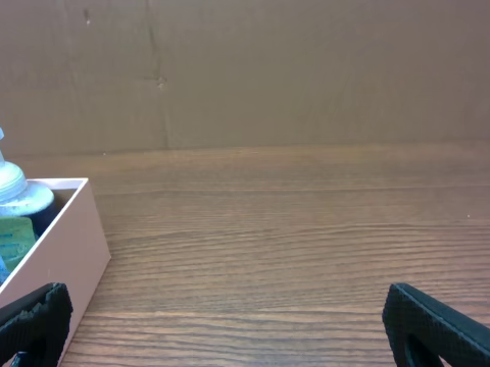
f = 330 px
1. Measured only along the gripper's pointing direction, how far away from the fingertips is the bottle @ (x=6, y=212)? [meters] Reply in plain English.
Along the tool axis, the bottle @ (x=6, y=212) sits beyond the tool tip by 0.177 meters.
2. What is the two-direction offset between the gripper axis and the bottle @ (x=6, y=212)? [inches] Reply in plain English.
The in-plane displacement from the gripper axis to the bottle @ (x=6, y=212) amounts to 7.5 inches to the left and 2.9 inches down.
